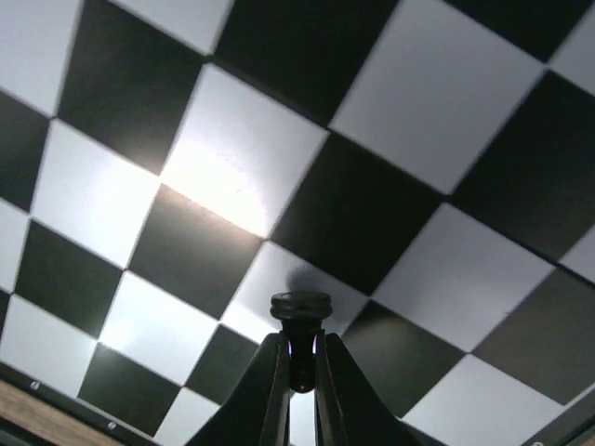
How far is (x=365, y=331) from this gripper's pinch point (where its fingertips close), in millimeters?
19

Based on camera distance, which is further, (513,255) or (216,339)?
(216,339)

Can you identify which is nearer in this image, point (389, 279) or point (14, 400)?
point (389, 279)

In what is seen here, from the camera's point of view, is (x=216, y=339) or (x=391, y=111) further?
(x=216, y=339)

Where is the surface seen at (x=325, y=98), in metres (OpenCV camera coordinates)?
(0.007, -0.028, 0.080)

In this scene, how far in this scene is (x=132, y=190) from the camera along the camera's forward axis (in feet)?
0.316

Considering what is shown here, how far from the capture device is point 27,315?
0.391 feet

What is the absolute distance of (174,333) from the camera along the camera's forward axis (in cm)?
11.2

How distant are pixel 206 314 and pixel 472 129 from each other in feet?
0.280

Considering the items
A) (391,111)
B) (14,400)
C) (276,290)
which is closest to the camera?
(391,111)

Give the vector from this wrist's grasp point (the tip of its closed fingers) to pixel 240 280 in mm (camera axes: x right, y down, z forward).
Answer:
(-17, -19, 6)

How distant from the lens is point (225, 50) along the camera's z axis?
0.080m

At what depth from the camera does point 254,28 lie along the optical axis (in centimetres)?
7.8

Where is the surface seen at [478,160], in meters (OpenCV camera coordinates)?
(0.041, -0.014, 0.080)

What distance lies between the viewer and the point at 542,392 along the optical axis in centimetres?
9.9

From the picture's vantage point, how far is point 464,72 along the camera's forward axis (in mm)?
74

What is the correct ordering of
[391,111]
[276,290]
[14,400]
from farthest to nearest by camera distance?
1. [14,400]
2. [276,290]
3. [391,111]

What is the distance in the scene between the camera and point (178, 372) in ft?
0.386

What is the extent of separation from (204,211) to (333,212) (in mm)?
34

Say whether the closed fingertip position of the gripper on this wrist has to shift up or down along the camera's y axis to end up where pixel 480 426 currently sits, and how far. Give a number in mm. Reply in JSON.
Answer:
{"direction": "down", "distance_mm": 26}

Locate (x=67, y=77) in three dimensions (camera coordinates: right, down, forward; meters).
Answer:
(-0.056, -0.036, 0.088)

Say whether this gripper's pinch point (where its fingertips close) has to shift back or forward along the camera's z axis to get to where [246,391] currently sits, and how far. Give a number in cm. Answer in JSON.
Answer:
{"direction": "back", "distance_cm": 3.2}

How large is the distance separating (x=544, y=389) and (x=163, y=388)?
0.116 m

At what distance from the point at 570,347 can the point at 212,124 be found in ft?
0.350

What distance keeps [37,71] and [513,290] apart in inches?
5.12

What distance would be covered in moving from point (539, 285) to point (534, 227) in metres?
0.016

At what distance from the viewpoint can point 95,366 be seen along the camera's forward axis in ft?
0.403
